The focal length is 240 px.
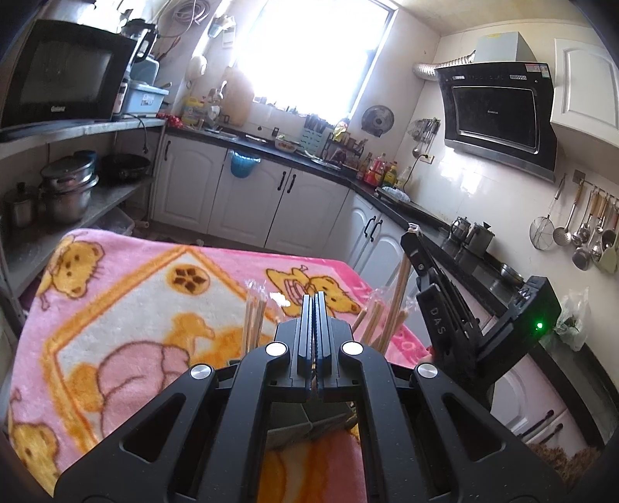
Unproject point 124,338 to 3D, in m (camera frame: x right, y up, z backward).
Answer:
(-0.265, -0.132, -0.249)

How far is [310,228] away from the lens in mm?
1630

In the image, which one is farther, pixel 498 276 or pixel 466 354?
pixel 498 276

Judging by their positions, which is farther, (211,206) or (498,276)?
(211,206)

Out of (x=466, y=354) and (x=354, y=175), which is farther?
(x=354, y=175)

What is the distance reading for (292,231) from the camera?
1.618 meters

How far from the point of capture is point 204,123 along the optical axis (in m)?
1.413

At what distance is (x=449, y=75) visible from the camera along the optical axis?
3.349 feet

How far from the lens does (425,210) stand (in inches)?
60.84

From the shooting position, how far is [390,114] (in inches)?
71.26

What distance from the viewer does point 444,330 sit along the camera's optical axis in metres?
0.137

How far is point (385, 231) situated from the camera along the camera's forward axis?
112.7 centimetres

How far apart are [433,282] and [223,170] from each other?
138.4 cm

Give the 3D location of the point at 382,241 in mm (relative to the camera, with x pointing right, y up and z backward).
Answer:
(359, 26, -1130)

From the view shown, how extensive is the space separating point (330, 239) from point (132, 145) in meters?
1.495

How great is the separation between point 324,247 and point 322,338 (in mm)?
1638

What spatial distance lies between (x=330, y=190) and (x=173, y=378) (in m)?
1.430

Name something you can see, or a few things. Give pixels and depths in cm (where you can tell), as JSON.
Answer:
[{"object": "pink cartoon blanket", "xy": [116, 310], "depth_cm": 28.0}, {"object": "grey divided holder", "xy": [306, 426], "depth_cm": 16.9}, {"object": "microwave", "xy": [62, 74]}]
